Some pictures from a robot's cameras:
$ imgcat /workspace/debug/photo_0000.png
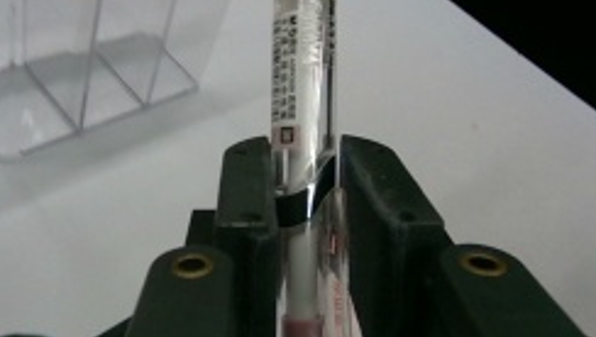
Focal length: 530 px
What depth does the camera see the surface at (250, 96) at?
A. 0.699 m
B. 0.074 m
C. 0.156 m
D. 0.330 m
D
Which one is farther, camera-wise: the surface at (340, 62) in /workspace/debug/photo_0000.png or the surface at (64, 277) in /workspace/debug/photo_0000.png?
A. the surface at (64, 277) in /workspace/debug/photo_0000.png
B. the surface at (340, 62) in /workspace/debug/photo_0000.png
B
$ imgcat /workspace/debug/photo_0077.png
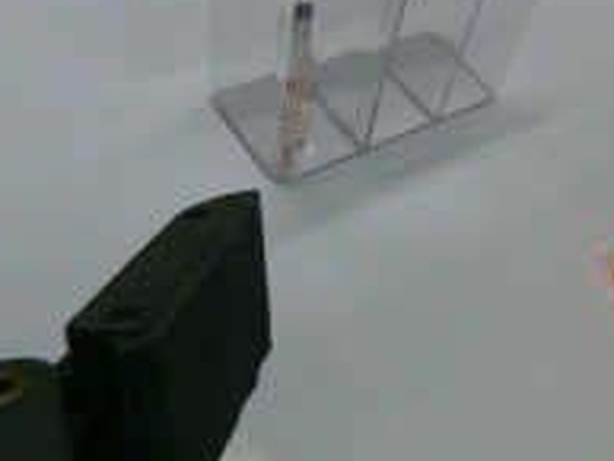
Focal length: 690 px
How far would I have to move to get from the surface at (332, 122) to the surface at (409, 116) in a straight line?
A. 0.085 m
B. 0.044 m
B
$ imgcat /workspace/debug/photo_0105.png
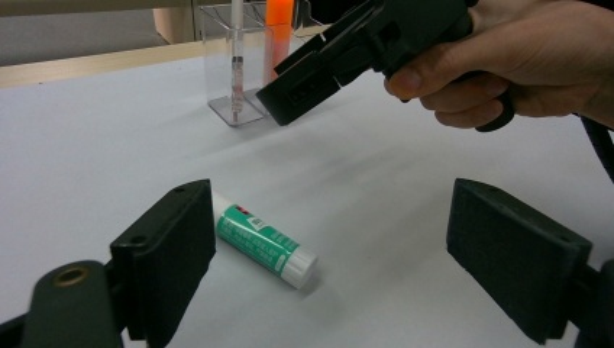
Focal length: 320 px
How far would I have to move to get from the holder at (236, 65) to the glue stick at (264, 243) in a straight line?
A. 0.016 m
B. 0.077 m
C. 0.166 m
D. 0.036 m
C
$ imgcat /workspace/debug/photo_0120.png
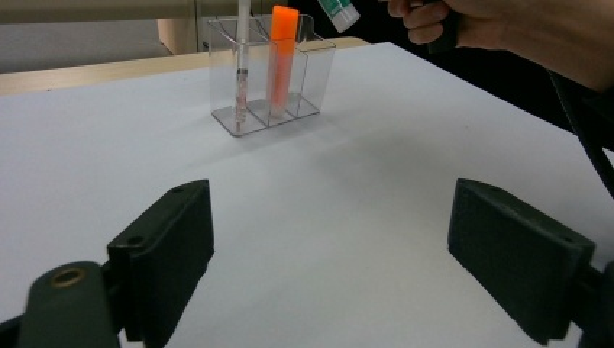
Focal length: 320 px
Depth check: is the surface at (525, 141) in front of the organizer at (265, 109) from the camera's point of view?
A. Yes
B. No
B
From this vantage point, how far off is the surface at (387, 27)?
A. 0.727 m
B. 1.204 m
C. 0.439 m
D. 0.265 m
B
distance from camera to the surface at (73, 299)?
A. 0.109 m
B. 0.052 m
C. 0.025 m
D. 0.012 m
B
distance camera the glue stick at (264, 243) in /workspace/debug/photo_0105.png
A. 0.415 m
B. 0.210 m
B
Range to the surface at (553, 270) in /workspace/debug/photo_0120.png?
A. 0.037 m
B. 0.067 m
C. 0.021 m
B
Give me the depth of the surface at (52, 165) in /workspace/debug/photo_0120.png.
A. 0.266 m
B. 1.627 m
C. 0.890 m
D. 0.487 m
A
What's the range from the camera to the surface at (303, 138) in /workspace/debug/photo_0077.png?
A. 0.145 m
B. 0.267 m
B
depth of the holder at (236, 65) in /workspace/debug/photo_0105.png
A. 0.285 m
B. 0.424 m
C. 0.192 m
A
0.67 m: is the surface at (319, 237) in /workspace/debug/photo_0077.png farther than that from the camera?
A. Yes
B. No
B
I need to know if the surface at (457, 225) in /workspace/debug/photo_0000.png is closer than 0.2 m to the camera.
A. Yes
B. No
B
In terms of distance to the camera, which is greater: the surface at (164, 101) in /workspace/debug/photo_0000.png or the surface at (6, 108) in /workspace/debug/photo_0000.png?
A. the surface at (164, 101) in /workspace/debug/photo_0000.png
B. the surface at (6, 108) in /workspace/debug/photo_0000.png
A
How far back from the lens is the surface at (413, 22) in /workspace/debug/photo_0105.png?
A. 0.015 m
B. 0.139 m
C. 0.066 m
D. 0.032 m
B
